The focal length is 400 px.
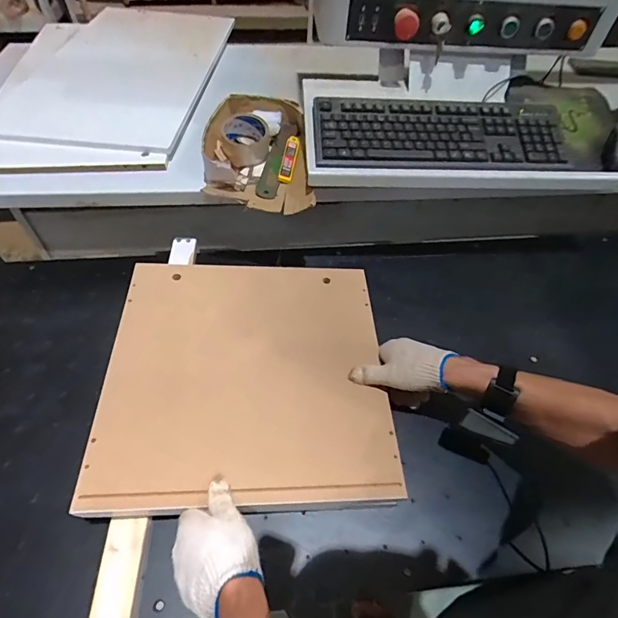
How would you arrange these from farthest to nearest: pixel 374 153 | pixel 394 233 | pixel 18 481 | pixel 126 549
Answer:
pixel 394 233 > pixel 374 153 > pixel 18 481 > pixel 126 549

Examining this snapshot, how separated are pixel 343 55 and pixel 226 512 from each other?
0.958 meters

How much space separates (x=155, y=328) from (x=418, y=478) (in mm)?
442

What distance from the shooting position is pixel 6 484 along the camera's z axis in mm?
536

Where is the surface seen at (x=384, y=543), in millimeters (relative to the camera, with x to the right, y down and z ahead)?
(97, 300, 518)

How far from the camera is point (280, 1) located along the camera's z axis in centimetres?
159.2

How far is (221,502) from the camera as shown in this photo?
0.457m

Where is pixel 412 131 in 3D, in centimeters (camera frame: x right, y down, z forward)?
(17.7, -30.1, 68.6)

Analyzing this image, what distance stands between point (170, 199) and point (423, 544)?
2.188 ft

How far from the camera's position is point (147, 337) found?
0.598 m

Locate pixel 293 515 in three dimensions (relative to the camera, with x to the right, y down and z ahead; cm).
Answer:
(-2.0, 27.1, 53.2)

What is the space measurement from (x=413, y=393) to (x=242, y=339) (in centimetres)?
26.4

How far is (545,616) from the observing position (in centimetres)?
38.8

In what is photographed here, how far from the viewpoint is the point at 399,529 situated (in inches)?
20.85

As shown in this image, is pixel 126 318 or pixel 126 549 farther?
pixel 126 318

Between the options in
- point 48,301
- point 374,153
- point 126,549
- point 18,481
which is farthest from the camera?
point 48,301

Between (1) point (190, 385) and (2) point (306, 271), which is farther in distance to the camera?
(2) point (306, 271)

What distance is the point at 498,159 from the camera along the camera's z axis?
687mm

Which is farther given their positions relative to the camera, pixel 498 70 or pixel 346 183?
pixel 498 70

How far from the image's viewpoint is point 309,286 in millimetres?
698

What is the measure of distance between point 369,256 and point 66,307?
0.580 m

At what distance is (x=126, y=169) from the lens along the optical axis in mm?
717

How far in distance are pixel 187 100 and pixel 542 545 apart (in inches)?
38.83
